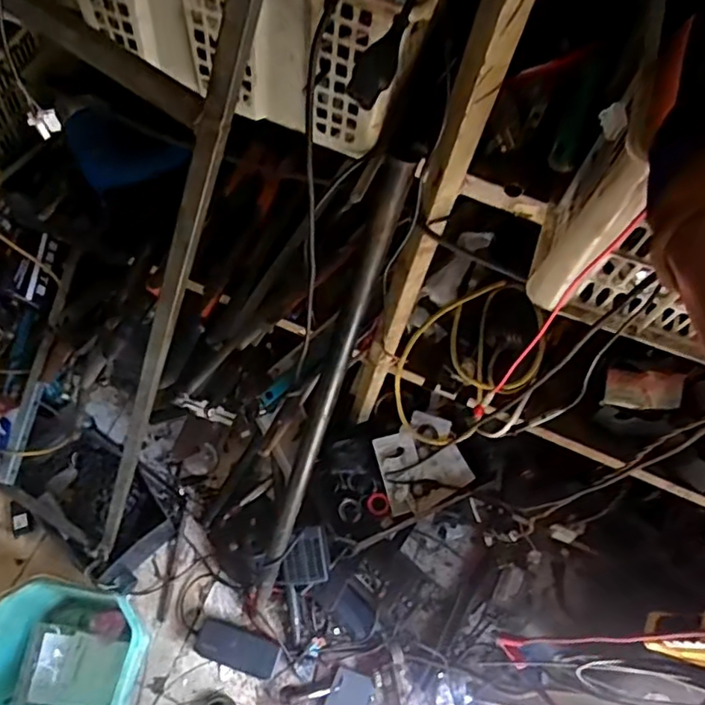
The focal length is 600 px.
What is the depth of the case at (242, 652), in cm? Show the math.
Edges: (196, 633), (277, 664)
Real size ≈ 18.8 cm
Size in the image = √((277 − 196)² + (664 − 633)²) = 87 px
Depth = focal length × real size / size in the image = 600 × 18.8 / 87 = 129.7 cm
